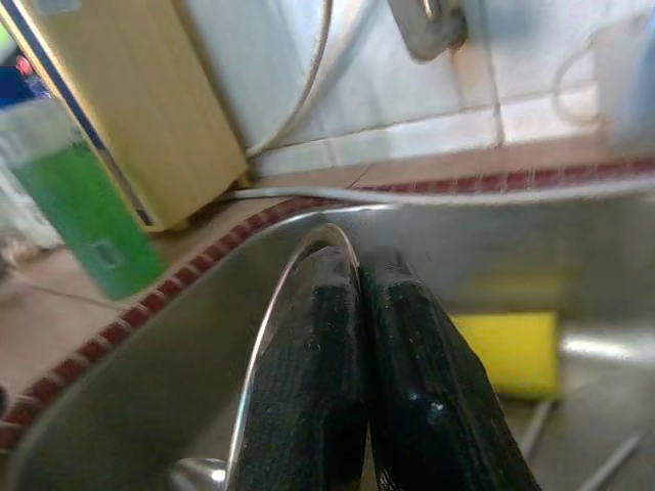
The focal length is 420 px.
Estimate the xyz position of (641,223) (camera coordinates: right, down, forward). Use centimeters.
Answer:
(19.2, -1.0, 25.2)

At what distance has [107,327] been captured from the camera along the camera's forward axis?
327 millimetres

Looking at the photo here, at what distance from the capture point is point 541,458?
28.0 centimetres

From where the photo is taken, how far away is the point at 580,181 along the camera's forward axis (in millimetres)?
271

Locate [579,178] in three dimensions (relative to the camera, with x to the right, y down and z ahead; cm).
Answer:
(16.8, -4.1, 27.4)

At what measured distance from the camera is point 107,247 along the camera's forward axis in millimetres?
345

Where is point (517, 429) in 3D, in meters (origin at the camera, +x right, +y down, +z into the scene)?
(0.139, 0.140, 0.302)

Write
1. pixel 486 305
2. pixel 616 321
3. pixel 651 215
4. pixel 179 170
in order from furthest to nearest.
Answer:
pixel 179 170
pixel 486 305
pixel 616 321
pixel 651 215

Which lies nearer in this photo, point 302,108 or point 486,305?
point 486,305

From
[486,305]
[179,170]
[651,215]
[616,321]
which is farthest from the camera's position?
[179,170]

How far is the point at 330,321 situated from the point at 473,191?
28.0cm

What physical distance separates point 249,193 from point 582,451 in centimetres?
38.8

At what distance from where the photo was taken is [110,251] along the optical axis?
0.346 metres

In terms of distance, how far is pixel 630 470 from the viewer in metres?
0.255

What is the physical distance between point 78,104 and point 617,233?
1.442 ft

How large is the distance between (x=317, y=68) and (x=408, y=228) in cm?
18.4

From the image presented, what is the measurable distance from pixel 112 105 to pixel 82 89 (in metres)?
0.027

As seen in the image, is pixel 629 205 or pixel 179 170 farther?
pixel 179 170

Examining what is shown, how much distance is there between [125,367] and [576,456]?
0.329 metres

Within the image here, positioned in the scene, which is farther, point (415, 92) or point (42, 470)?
point (415, 92)

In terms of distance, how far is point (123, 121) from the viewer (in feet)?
1.284

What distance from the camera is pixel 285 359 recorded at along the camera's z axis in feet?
0.200

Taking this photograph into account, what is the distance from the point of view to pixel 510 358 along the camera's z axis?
0.322 m
